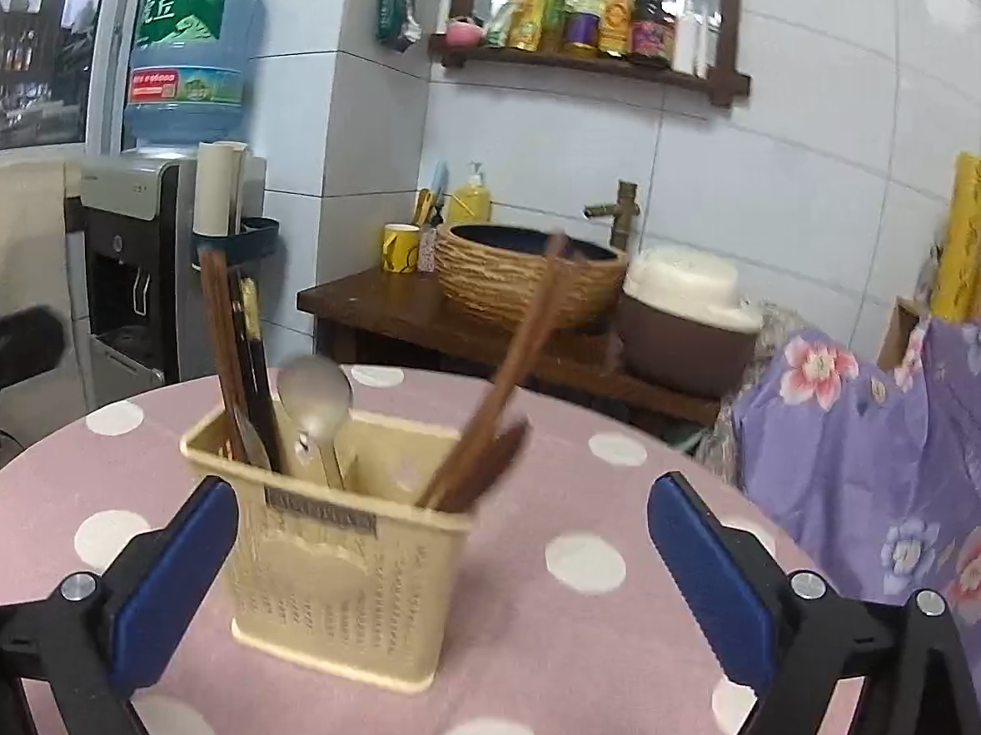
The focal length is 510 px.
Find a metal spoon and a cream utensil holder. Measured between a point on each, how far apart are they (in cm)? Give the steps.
Metal spoon: pixel (316, 395), depth ≈ 22.7 cm
Cream utensil holder: pixel (341, 587), depth ≈ 22.7 cm
Gap in the image plane ≈ 9.7 cm
Depth gap = 22.7 - 22.7 = 0.0 cm
Distance = sqrt(gap in the image plane^2 + depth gap^2) = sqrt(9.7^2 + 0.0^2) = 9.7 cm
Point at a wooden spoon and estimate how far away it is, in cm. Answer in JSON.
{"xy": [491, 462], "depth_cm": 18.8}
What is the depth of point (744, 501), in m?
0.47
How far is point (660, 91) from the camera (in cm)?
101.0
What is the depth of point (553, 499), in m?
0.46
